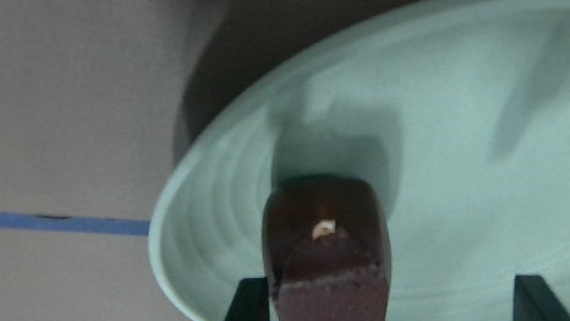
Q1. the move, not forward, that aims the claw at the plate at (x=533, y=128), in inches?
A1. right: 1.8, then up: 1.9

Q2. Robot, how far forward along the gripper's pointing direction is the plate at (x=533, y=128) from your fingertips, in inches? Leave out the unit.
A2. 0.8

